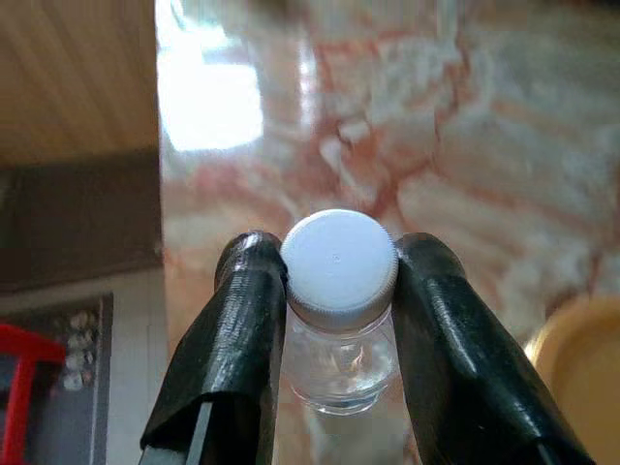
(1) depth of the white cap located at 339,264
Measure in centimeters. Tell me briefly.
Solution: Close to 9.3 cm.
(2) depth of the spot at 58,16
Measure in centimeters. Tell me briefly.
Solution: Close to 91.7 cm.
(3) depth of the spot at 495,146
Measure in centimeters. Tell me briefly.
Solution: Close to 33.6 cm.
(4) depth of the spot at 343,280
Measure in centimeters. Tell me briefly.
Solution: Close to 9.1 cm.
(5) depth of the spot at 170,248
Measure in centimeters. Tell me briefly.
Solution: Close to 27.7 cm.
(6) depth of the spot at 70,99
Measure in centimeters. Tell me briefly.
Solution: Close to 109.7 cm.
(7) Which object lies further away from the lens, the spot at 220,27 or the spot at 60,396? Tell me briefly.
Solution: The spot at 60,396.
(8) In three-dimensional space, how far apart are the white cap located at 339,264 and the spot at 70,99, in centimeters? Tell me briefly.
Solution: Around 127.0 cm.
